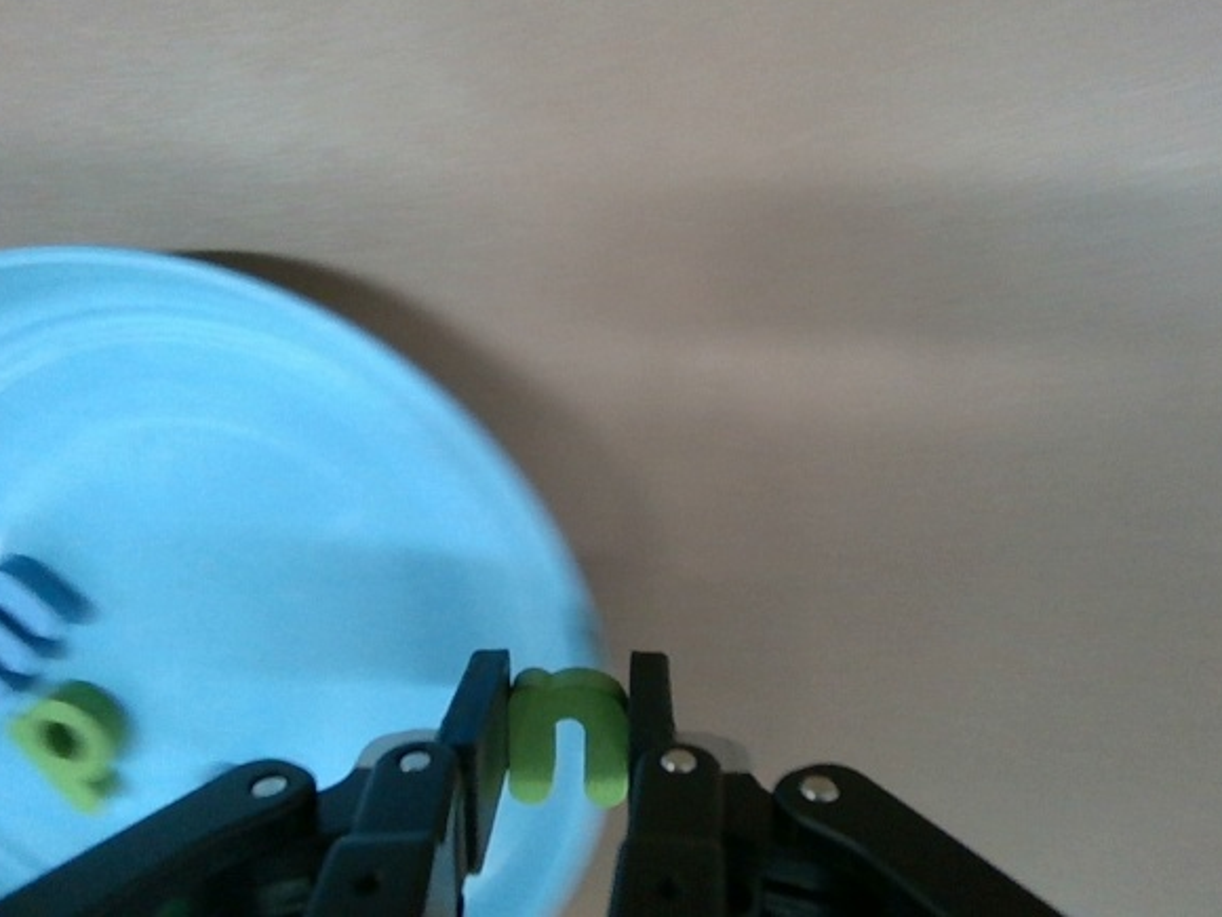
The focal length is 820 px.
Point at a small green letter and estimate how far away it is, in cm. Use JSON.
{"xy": [74, 728], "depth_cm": 19.8}
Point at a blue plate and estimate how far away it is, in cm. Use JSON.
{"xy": [285, 536], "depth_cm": 18.9}
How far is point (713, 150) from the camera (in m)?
0.168
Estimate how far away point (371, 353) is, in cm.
15.2
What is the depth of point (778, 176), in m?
0.168
